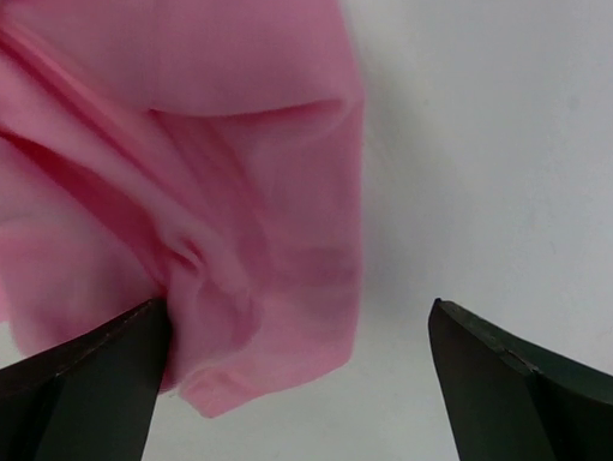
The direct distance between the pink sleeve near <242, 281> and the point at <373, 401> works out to 12 cm.
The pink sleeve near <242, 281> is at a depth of 17 cm.
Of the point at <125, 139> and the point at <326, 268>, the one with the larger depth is the point at <326, 268>.
